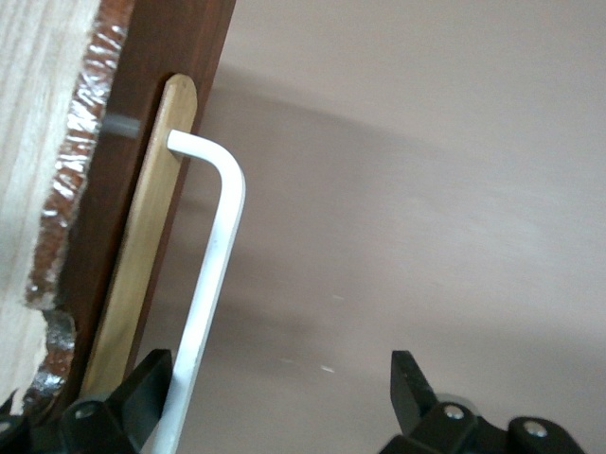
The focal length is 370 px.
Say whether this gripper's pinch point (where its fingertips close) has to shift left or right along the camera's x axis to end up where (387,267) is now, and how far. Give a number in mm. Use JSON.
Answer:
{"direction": "right", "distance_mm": 71}

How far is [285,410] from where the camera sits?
0.276 m

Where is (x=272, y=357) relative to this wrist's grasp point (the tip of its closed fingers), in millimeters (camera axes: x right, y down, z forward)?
(-15, 33, 112)

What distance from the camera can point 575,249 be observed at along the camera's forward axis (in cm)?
26.8

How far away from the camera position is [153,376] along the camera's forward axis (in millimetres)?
130

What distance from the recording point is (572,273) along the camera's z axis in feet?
0.878

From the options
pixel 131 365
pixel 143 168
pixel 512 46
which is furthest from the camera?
pixel 512 46

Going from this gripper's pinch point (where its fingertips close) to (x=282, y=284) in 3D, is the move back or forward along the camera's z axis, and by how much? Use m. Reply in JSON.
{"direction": "forward", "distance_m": 0.112}

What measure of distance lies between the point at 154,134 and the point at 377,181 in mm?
182

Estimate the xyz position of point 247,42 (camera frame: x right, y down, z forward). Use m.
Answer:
(-0.045, -0.145, 0.279)

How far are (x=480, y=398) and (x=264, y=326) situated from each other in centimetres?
16.9

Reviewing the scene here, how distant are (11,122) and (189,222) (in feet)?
0.460

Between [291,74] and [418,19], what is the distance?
105 mm

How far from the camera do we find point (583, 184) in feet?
0.879

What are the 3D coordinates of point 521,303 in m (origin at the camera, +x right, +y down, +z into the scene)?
(0.159, 0.053, 0.269)

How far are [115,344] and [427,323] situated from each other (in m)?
0.213

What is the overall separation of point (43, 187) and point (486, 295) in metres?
0.278

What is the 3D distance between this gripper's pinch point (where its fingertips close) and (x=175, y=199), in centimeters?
9.5

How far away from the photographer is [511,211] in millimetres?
270

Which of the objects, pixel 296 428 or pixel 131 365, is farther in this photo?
pixel 296 428

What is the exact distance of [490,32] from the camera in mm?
272

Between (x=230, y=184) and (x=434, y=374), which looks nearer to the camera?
(x=230, y=184)

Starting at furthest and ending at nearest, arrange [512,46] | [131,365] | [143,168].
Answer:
1. [512,46]
2. [131,365]
3. [143,168]

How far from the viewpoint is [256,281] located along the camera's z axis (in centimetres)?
27.7

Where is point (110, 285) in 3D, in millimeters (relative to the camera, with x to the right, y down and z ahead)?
(-66, 18, 124)

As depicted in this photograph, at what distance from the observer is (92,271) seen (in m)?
0.112
